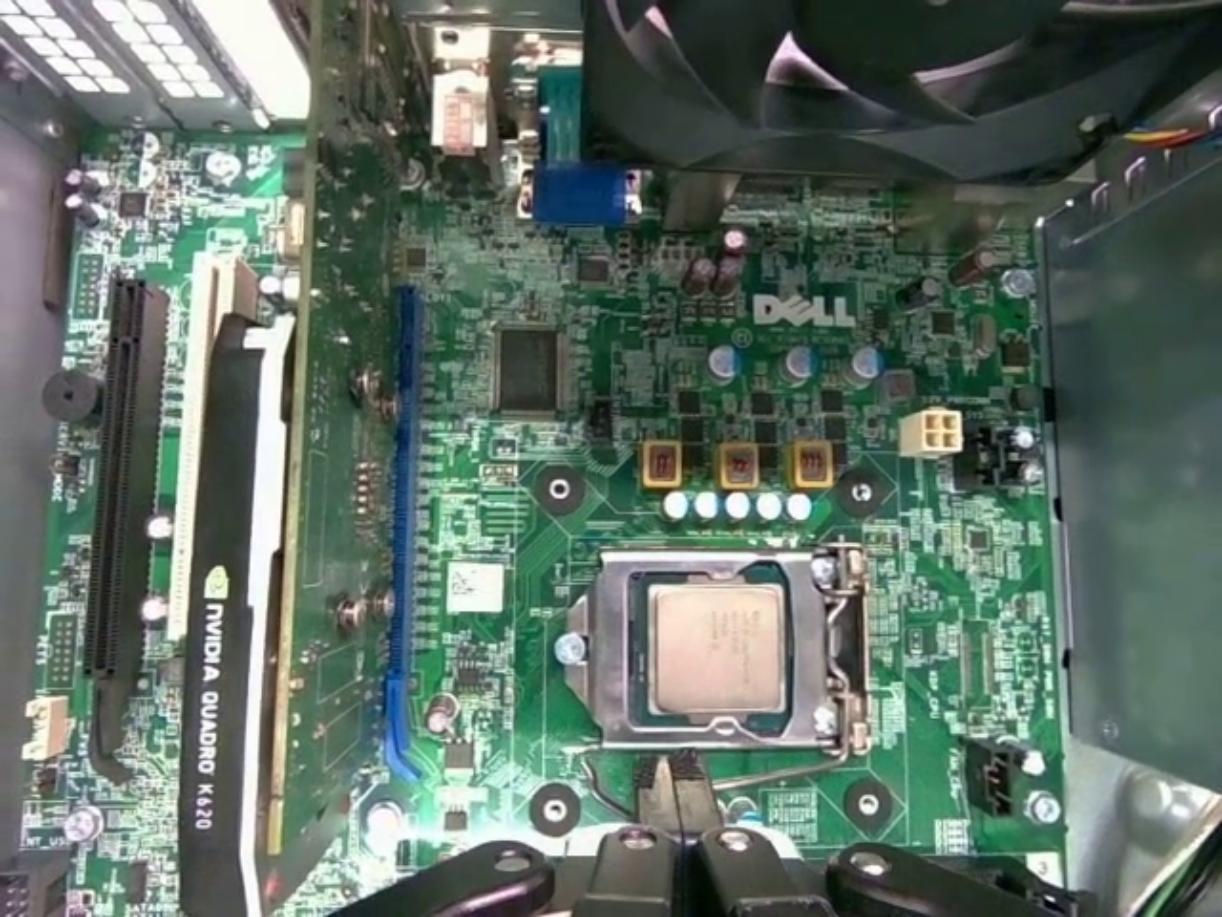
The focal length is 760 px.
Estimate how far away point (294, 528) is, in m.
0.109
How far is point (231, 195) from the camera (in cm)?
18.6
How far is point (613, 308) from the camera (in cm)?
19.0
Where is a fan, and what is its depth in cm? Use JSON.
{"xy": [957, 90], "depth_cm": 13.5}
